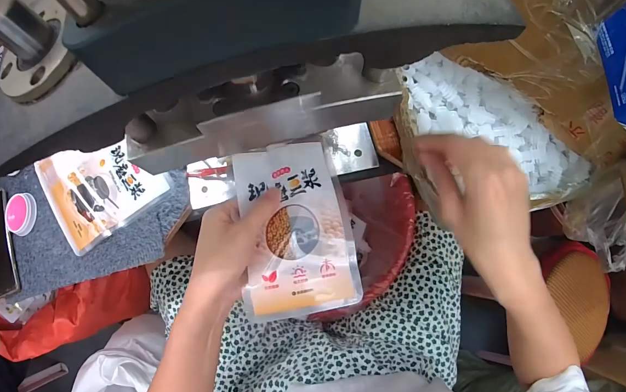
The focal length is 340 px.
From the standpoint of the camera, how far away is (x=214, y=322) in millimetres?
271

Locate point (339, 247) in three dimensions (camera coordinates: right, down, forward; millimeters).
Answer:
(24, 45, 300)

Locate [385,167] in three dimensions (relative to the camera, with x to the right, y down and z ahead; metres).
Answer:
(0.082, -0.033, 0.375)

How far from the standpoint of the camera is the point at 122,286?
0.660 meters

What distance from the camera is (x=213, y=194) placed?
1.209 feet

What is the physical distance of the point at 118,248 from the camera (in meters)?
0.347

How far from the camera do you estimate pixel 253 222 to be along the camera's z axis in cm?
28.6

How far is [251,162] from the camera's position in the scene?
0.317 meters

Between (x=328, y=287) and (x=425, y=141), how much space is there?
0.490ft

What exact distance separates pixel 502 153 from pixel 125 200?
1.267 feet

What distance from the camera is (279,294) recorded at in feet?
0.938

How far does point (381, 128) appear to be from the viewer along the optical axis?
379 millimetres

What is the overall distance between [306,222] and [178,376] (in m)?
0.183

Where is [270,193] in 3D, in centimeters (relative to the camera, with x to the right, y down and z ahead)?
(-3.9, -0.3, 31.0)

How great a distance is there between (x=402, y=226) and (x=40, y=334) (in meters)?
0.749

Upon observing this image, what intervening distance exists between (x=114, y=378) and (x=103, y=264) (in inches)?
12.23

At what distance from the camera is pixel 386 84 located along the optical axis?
22.9 centimetres

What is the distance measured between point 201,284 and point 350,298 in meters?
0.132
